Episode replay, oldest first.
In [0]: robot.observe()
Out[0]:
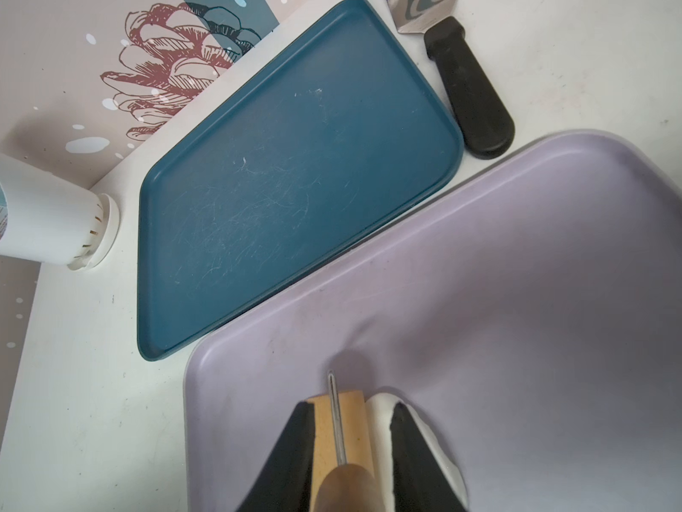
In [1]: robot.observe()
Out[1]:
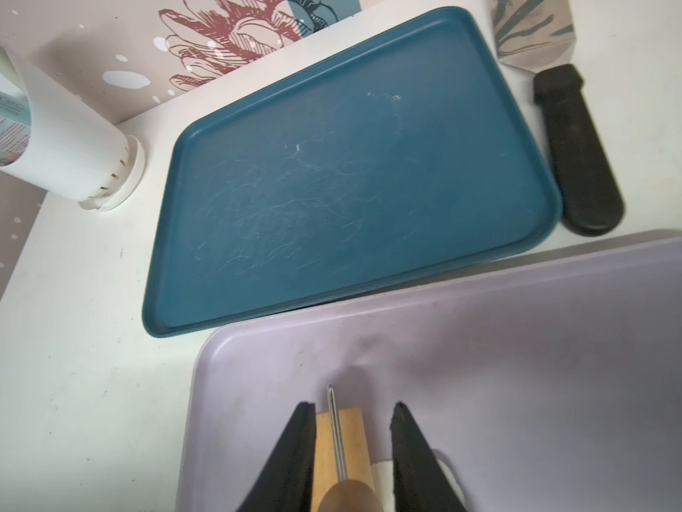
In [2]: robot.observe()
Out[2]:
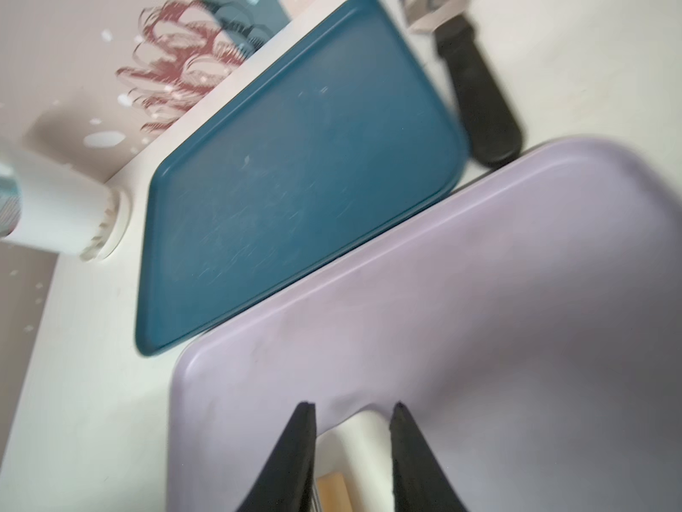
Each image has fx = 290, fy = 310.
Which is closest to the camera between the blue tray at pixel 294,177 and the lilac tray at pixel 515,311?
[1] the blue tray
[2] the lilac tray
[2] the lilac tray
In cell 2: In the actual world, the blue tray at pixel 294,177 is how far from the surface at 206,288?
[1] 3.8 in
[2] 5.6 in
[2] 5.6 in
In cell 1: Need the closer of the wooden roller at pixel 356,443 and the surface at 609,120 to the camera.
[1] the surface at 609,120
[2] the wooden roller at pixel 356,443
[2] the wooden roller at pixel 356,443
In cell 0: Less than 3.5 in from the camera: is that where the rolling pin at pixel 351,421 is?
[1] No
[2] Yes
[1] No
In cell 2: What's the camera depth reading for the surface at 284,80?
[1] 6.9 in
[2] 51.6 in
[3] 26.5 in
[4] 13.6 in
[4] 13.6 in
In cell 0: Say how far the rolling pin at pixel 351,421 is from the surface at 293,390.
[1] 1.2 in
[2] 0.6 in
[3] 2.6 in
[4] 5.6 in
[3] 2.6 in
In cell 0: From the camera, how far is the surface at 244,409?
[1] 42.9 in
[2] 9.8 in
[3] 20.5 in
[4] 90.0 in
[2] 9.8 in
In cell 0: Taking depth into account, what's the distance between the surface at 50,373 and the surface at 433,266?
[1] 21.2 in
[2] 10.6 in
[1] 21.2 in
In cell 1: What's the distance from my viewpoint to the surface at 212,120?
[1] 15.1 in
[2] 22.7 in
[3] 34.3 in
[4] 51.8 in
[1] 15.1 in
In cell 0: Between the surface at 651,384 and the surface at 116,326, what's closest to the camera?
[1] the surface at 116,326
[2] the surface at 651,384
[2] the surface at 651,384
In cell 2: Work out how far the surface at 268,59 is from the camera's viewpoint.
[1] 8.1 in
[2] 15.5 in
[2] 15.5 in
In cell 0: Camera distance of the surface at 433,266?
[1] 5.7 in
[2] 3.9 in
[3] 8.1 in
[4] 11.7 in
[3] 8.1 in
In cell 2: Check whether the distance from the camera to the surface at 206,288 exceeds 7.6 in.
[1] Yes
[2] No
[1] Yes
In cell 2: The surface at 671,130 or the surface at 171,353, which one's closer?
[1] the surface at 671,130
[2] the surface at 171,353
[1] the surface at 671,130
